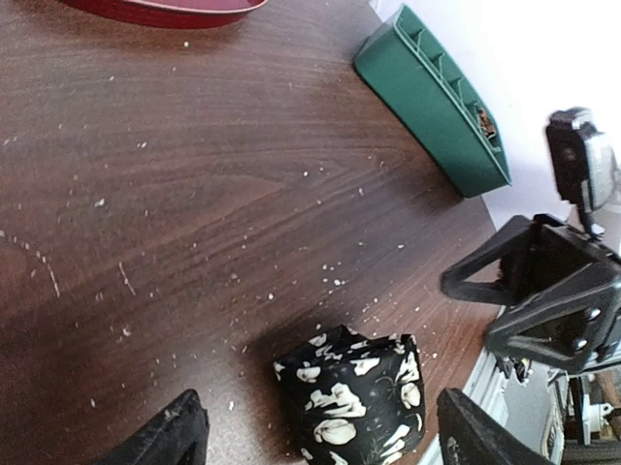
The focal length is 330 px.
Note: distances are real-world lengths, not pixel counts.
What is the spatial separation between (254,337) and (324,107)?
238 millimetres

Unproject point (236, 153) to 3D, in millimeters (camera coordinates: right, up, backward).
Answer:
(-59, 63, -220)

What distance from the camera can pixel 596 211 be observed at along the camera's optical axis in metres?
0.155

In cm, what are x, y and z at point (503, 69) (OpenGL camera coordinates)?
(37.6, 35.5, -53.3)

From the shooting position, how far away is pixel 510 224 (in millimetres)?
204

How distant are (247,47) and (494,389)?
502mm

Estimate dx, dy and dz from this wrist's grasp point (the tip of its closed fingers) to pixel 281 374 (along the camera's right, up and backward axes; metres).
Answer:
(-0.021, -0.019, -0.072)

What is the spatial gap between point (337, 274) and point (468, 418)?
18.1 centimetres

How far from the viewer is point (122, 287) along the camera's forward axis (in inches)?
5.66

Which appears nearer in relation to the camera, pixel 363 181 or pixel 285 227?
pixel 285 227

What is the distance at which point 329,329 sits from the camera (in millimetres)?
226

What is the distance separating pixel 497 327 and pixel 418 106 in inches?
13.37

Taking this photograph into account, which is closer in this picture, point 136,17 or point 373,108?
point 136,17

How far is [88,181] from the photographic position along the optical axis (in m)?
0.145

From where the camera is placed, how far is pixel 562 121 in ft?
0.441

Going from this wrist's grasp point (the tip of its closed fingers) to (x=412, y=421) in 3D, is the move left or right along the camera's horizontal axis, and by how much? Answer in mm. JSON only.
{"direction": "right", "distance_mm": 52}

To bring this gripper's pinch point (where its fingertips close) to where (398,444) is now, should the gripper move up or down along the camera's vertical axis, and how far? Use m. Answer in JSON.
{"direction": "down", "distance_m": 0.057}

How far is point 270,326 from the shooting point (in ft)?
0.640

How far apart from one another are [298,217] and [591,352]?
218 millimetres

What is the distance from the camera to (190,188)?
18.8 centimetres

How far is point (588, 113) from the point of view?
12.3cm

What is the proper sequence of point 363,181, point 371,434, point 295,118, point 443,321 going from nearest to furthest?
point 371,434, point 295,118, point 363,181, point 443,321

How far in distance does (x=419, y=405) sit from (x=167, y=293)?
15.8cm

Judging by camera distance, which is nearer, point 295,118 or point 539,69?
point 295,118

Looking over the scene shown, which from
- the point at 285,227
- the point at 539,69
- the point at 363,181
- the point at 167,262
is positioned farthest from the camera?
the point at 539,69

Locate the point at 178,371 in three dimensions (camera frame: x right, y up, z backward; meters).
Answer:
(-0.073, -0.067, -0.149)

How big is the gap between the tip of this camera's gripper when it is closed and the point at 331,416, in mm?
63
